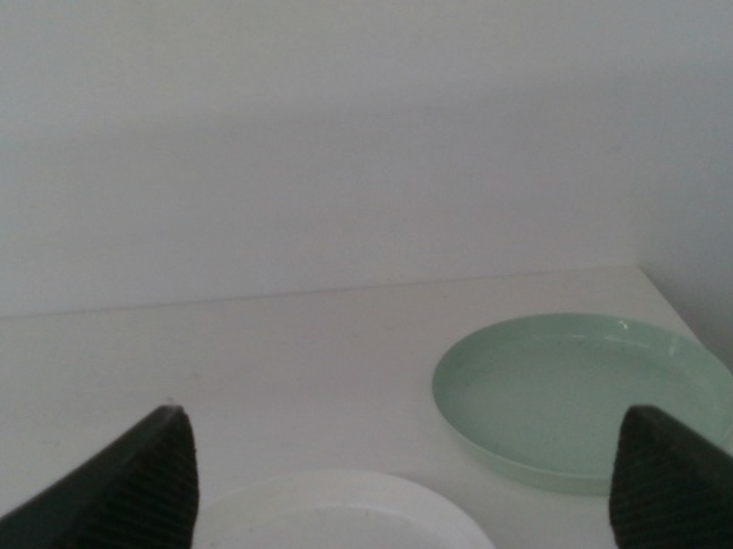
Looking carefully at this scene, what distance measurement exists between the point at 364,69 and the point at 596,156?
0.703ft

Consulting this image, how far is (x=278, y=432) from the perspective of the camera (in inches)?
18.05

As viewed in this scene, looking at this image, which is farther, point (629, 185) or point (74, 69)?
point (629, 185)

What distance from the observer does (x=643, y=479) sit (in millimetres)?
106

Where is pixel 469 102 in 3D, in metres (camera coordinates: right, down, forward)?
(0.087, -0.145, 0.583)

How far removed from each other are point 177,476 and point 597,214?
574mm

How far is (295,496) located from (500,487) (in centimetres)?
11.6

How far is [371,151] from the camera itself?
59.9cm

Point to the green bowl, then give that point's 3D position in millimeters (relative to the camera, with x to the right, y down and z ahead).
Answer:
(582,392), at (146, 80, 468)

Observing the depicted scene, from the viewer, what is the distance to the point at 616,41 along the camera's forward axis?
0.566 metres

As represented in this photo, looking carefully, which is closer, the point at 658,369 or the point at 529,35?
the point at 658,369

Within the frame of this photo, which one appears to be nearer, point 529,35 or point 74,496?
point 74,496

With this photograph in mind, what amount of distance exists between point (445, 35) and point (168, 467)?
517 millimetres

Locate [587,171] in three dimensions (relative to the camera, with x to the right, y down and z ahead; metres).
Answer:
(0.193, -0.090, 0.609)

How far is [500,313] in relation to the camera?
585 mm

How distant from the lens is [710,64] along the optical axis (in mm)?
574

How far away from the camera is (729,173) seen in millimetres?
609

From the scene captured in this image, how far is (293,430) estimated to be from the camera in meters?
0.457
